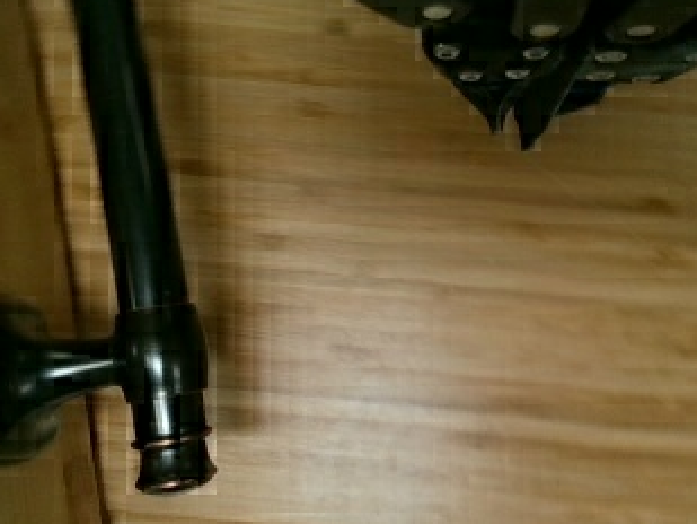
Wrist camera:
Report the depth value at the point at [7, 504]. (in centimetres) 21.8 centimetres
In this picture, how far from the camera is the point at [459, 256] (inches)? 11.5 inches
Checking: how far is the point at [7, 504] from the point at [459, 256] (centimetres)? 18.4 centimetres
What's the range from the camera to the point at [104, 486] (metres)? 0.286 metres
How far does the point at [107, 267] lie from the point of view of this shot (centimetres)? 29.6 centimetres
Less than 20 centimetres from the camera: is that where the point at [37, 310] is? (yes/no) No
